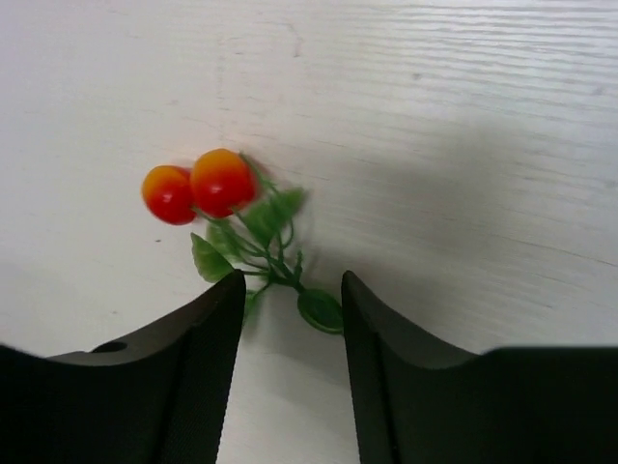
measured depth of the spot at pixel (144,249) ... 18.1 centimetres
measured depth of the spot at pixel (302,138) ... 13.5 centimetres
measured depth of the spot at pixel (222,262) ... 13.6 centimetres
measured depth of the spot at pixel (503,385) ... 3.6 centimetres
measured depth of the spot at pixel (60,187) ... 19.2 centimetres
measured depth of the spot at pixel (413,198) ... 12.6 centimetres
